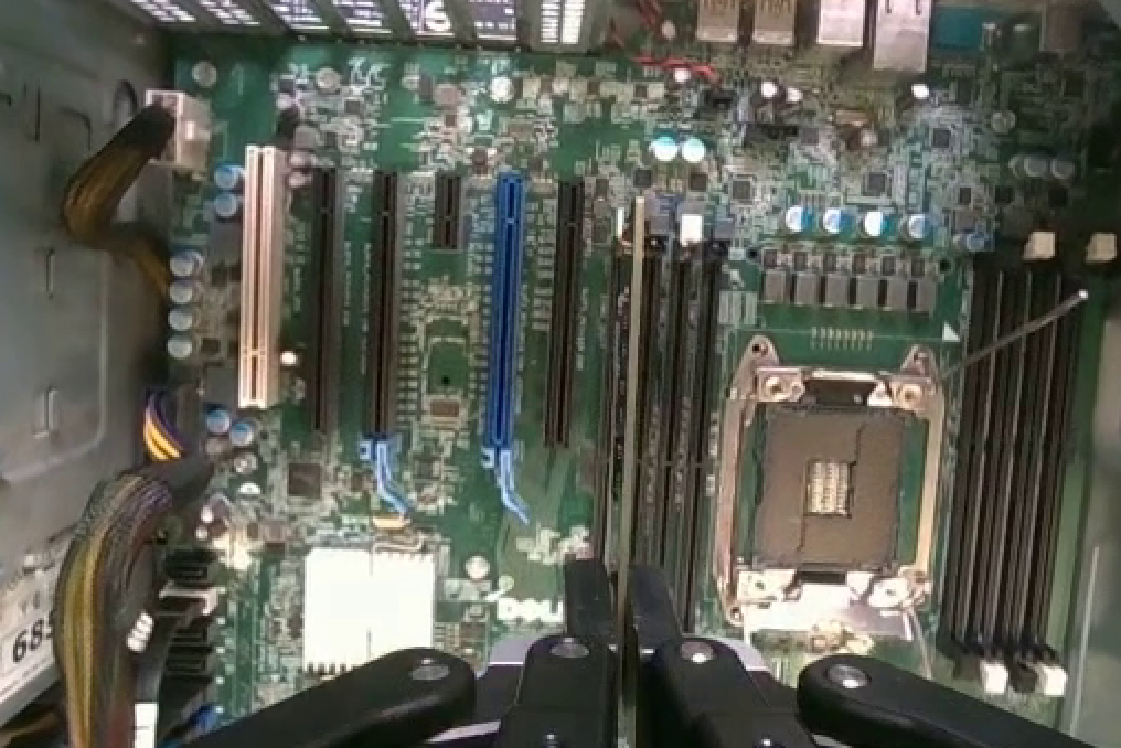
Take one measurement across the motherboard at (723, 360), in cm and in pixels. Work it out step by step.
True size ≈ 31.6 cm
Endpoints: (167, 357), (1094, 362)
Size in the image = sqrt((1094 - 167)^2 + (362 - 357)^2) = 927 px
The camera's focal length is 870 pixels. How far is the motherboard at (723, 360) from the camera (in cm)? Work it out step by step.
Depth = focal length * true size / size in the image = 870 * 31.6 / 927 = 29.7 cm
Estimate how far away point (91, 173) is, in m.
0.22
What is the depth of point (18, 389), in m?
0.23
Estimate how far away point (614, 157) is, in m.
0.29
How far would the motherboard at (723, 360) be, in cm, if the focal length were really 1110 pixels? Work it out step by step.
Depth = focal length * true size / size in the image = 1110 * 31.6 / 927 = 37.8 cm
